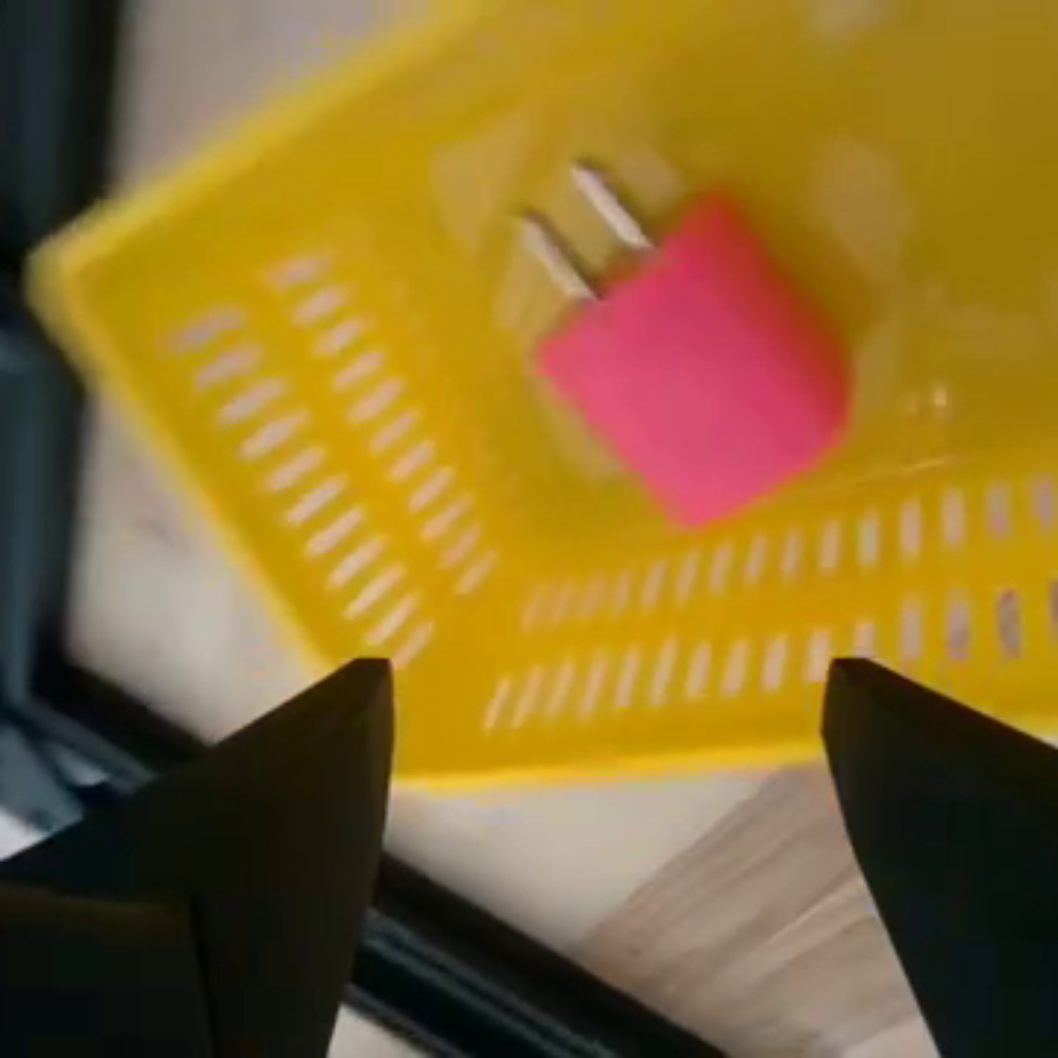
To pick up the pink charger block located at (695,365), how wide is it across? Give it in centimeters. 3.9 cm.
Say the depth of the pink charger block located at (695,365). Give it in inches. 6.1 in.
